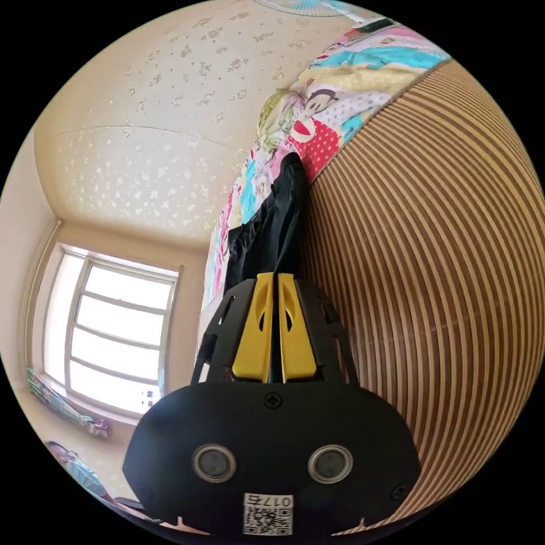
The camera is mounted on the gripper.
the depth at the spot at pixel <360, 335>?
~11.1 centimeters
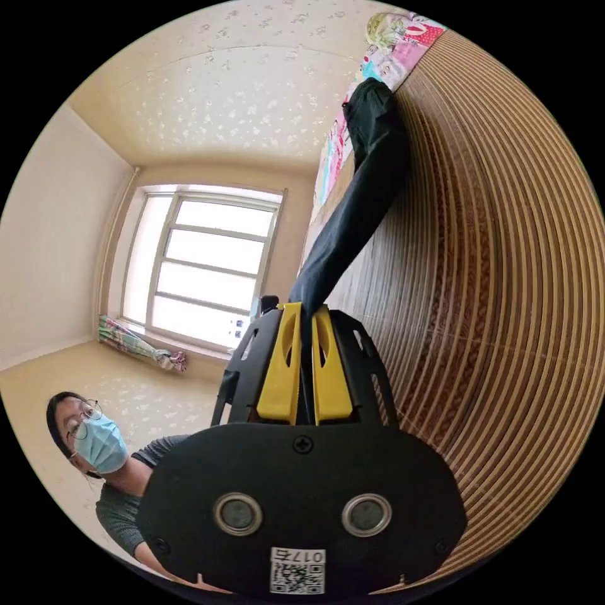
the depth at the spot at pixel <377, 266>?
~21.6 centimeters
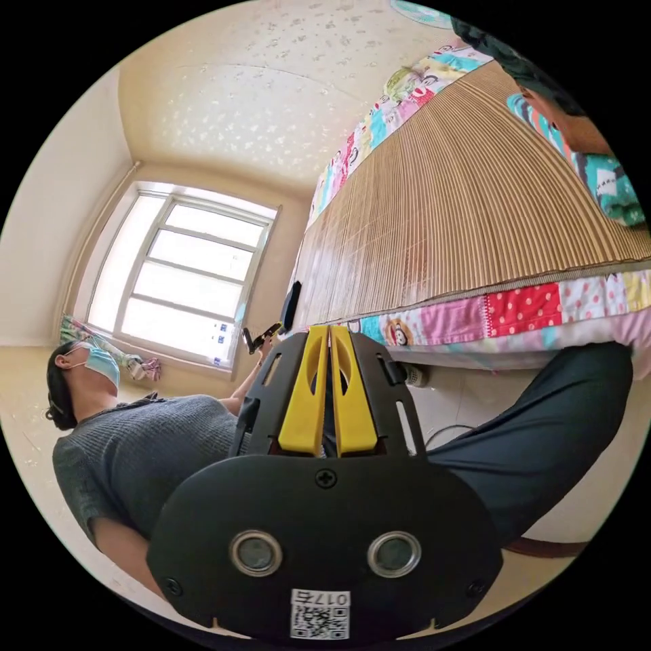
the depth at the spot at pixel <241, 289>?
~159.1 centimeters
